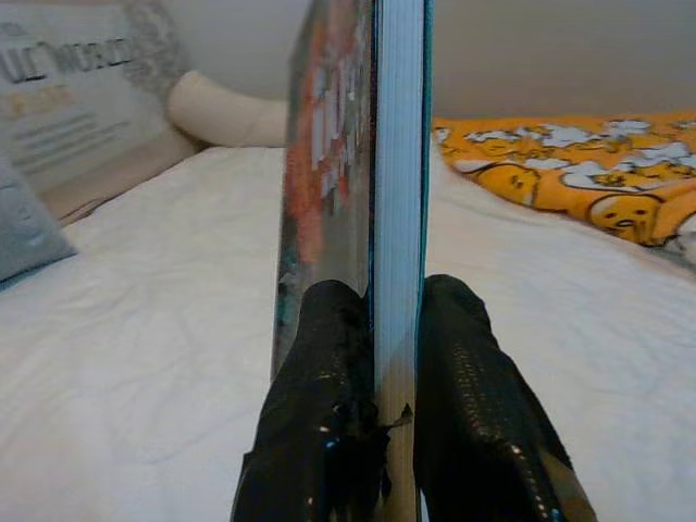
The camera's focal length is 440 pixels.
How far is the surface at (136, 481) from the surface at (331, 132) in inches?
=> Somewhere around 13 inches.
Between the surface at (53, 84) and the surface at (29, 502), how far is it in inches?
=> It's about 34 inches.
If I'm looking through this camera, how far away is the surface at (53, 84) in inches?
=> 36 inches.
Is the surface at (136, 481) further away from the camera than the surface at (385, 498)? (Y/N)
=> Y
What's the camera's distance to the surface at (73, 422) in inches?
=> Roughly 15 inches.
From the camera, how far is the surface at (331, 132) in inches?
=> 6 inches, roughly.
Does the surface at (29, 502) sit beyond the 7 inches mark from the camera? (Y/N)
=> Y
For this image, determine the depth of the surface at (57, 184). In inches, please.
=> Depth: 34 inches.
